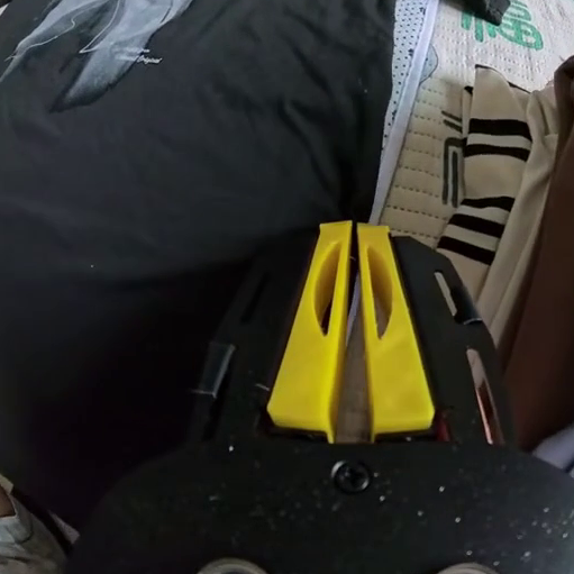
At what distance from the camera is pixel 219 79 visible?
254 millimetres

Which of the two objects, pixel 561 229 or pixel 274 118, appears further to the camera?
pixel 274 118

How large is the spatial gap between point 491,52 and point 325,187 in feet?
0.971

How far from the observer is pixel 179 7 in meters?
0.273

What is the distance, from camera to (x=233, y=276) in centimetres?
23.6

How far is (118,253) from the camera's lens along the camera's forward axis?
244mm

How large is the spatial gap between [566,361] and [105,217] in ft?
1.206

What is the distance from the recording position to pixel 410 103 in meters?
0.249

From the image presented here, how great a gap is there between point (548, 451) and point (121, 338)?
0.304 meters

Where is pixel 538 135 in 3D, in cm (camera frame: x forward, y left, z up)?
(19.4, -21.6, 12.8)

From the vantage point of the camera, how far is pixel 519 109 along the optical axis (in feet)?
0.693

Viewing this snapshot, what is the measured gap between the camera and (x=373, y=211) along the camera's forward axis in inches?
9.55

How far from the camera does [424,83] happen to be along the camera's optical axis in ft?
0.842

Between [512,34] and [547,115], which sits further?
[512,34]

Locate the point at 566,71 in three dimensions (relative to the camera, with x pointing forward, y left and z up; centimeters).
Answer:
(17.0, -25.6, 19.8)

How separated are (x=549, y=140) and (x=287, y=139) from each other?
0.236 m

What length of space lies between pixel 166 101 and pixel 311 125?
0.460ft

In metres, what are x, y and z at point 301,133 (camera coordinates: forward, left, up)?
(0.244, -0.009, 0.127)

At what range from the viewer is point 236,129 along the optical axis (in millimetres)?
248

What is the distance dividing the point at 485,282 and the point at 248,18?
35.3cm
